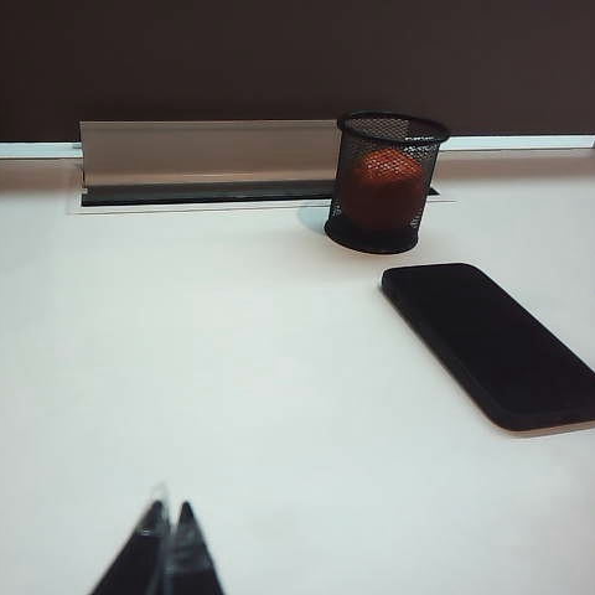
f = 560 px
**In the approach direction, what's the distance between the fingertips and the phone? Round it. Write numbers in words.**
Twenty centimetres.

**Operator check: the phone left or right of TCP?**
Right.

